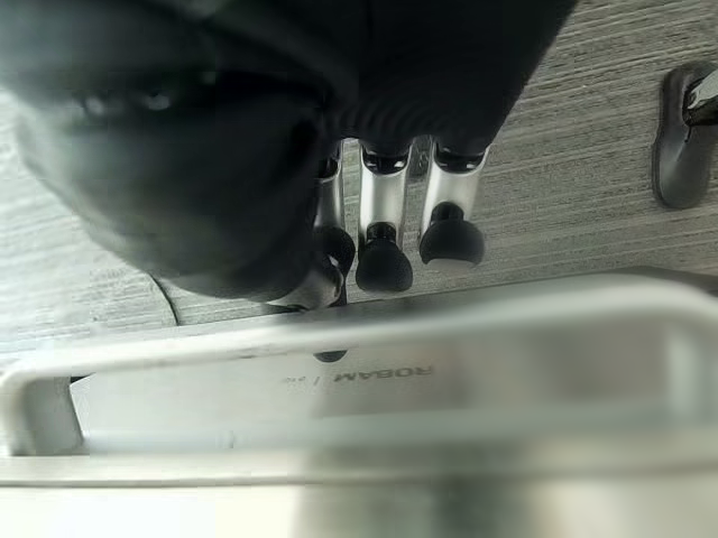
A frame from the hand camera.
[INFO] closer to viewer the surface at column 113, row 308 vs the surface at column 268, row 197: The surface at column 268, row 197
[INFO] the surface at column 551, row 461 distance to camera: 4 inches
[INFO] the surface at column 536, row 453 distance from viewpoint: 4 inches
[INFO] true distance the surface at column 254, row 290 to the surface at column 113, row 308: 29 inches
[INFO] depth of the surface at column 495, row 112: 3 inches
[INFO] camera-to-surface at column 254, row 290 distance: 3 inches
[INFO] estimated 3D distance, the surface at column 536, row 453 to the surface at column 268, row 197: 4 inches
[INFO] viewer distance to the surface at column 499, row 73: 3 inches
